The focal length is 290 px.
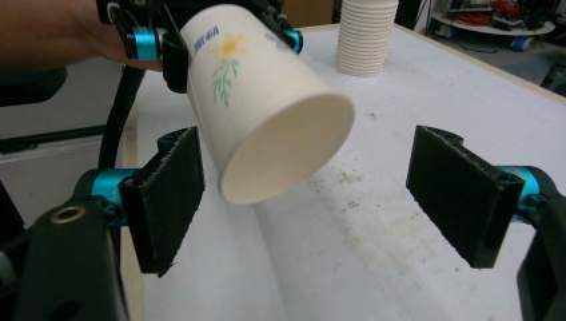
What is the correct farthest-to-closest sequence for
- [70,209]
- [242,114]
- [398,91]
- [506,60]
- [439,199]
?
[506,60], [398,91], [242,114], [439,199], [70,209]

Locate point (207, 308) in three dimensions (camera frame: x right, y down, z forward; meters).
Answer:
(-0.046, 0.090, 0.175)

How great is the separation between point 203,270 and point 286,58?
0.479 feet

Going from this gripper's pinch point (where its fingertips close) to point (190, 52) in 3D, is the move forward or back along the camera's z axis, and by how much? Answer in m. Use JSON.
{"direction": "forward", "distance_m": 0.028}

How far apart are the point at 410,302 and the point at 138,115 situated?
32.4 centimetres

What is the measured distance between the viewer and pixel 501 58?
2.190 metres

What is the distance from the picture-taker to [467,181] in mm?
79

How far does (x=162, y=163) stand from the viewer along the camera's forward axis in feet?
0.264

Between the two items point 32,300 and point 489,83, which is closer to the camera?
point 32,300

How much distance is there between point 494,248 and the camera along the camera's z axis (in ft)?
0.244

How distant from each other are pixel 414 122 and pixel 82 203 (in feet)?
1.096

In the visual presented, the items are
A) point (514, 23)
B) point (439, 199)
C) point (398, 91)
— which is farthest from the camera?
point (514, 23)

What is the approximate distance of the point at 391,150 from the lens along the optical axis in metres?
0.292

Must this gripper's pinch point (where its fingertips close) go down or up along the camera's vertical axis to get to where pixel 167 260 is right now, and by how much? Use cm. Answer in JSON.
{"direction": "down", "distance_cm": 2.1}

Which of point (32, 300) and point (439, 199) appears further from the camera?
point (439, 199)

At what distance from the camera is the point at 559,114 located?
1.142 ft

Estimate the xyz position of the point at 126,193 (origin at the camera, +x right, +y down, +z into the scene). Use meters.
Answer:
(-0.038, 0.008, 0.069)

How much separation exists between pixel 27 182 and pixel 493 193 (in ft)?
5.017

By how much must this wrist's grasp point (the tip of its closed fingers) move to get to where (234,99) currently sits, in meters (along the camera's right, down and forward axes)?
(-0.029, -0.031, 0.006)

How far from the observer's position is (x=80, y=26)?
23.8cm

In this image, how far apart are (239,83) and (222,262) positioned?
0.427 feet

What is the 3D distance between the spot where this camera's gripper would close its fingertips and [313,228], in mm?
118

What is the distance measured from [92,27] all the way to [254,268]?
22.8 centimetres

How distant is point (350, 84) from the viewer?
1.309ft

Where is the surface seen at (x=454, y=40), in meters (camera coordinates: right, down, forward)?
(1.469, -1.019, 2.463)

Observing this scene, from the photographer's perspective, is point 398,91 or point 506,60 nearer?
point 398,91

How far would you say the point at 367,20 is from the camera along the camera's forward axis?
14.65 inches
